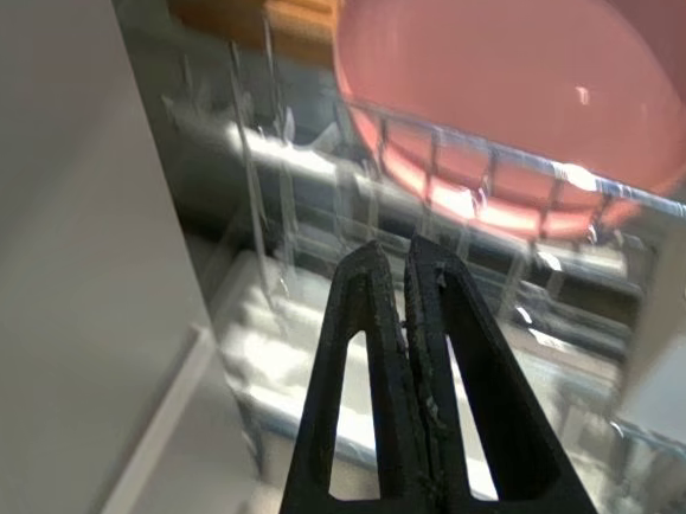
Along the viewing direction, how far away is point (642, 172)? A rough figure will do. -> ~47 cm.
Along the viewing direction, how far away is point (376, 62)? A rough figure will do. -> ~50 cm.
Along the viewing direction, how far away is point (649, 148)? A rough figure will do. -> ~47 cm.
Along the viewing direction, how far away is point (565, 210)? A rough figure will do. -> ~48 cm.
